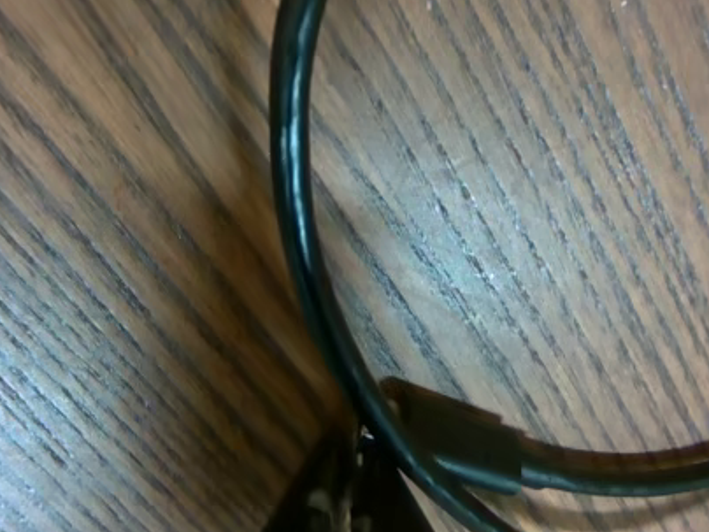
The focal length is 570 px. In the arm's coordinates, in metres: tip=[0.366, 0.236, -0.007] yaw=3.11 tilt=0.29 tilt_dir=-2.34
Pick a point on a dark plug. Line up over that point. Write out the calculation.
Dark plug: pixel (455, 446)
Where the gripper would land: (345, 452)
Gap right in the image ≈ 0.018 m
Gap up in the image ≈ 0.003 m
Image right, in the arm's axes = (cos(yaw), sin(yaw)) = (cos(3.11), sin(3.11)) = (-1.000, 0.032)
Image up, in the arm's axes = (-sin(yaw), cos(yaw)) = (-0.032, -1.000)
Move = gap right × image right + gap up × image up = 0.018 × (-1.000, 0.032) + 0.003 × (-0.032, -1.000) = (-0.018, -0.002) m
Target = tip + move = (0.366, 0.236) + (-0.018, -0.002) = (0.348, 0.234) m
Distance to move = √((-0.018)² + (-0.002)²) = 0.018 m
Lined up already (within 0.02 m)? 0.018 < 0.02, so yes
